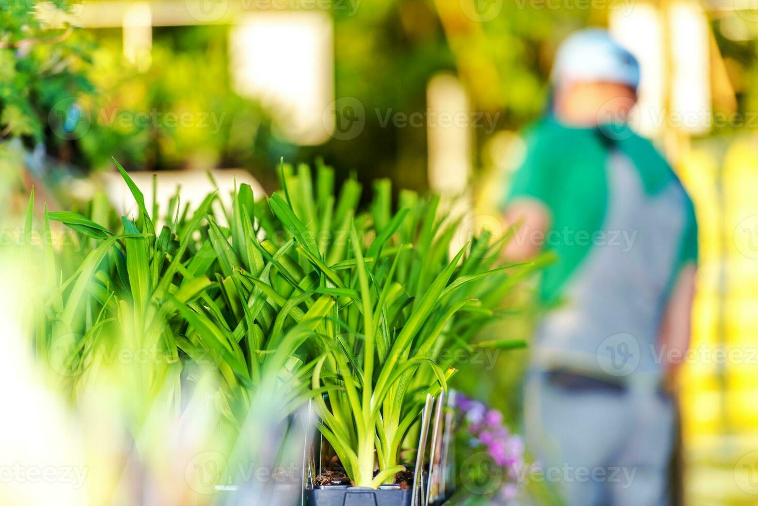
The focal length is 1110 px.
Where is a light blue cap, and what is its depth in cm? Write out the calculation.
Position in the image: (595, 60)
Edge pixels: (555, 54), (639, 66)
Size in the image = sqrt((639 - 555)**2 + (66 - 54)**2) = 85 px
Actual size ~ 21.0 cm
Depth = focal length * actual size / size in the image = 1110 * 21.0 / 85 = 274.2 cm
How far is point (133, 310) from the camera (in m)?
1.47
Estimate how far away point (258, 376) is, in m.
1.47
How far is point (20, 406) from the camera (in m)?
1.44
